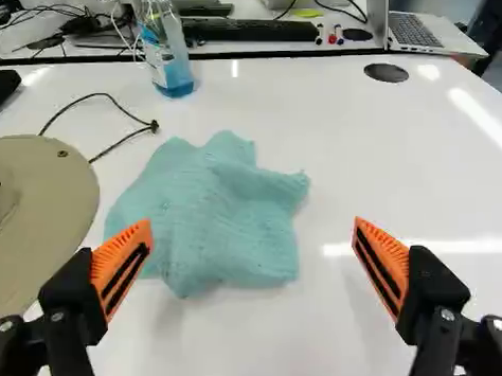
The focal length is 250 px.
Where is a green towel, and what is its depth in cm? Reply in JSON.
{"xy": [213, 214], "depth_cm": 22.3}
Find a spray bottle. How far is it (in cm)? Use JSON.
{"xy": [162, 39], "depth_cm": 38.8}
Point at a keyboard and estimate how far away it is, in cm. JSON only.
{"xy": [250, 31], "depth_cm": 65.3}
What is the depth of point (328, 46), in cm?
63.6
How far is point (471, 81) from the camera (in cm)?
51.7
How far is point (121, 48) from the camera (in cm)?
57.4
